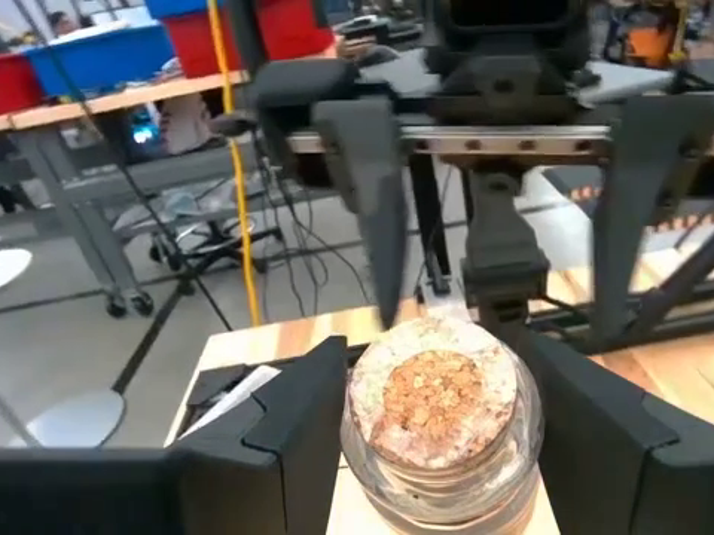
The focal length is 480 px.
Query: Depth-wise, the surface at (253, 338) or the surface at (525, 385): which comes first?
Result: The surface at (525, 385).
Query: Distance from the surface at (94, 410) to the lid at (366, 430)?
Result: 212.7 cm.
Query: Is the surface at (94, 410) further away from the camera than the lid at (366, 430)?
Result: Yes.
Query: depth from camera for the surface at (386, 491)
Result: 8.3 cm.
Query: I want to know how far the surface at (674, 78) is from the camera.
Result: 15.5 cm.
